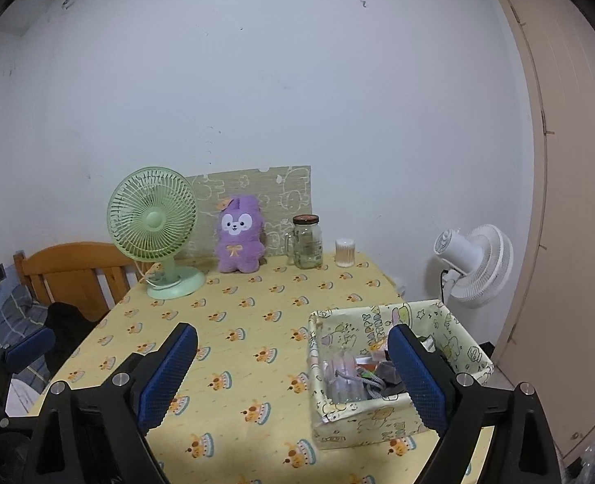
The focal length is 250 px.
The spot at (431,305) has a depth from the camera of 12.6 inches.
From where the picture was taken, the spot at (300,213) is about 30.8 inches away.
The depth of the spot at (330,52) is 24.7 inches.
The camera sees the spot at (132,124) at a depth of 25.2 inches.
The 3D distance between the spot at (90,167) and the spot at (431,305) comes to 42.1 inches.
